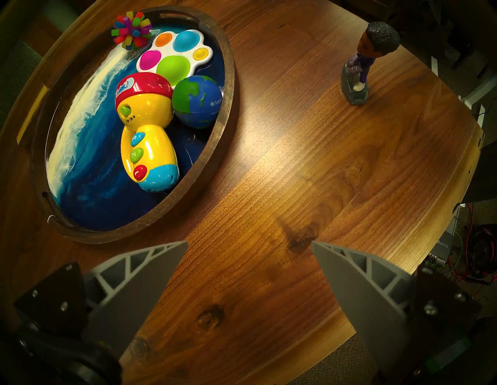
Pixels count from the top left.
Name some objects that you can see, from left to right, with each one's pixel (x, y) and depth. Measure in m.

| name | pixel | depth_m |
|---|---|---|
| colorful spiky ball | [133, 32] | 0.255 |
| white pop fidget toy | [175, 57] | 0.265 |
| bobblehead figurine | [379, 39] | 0.161 |

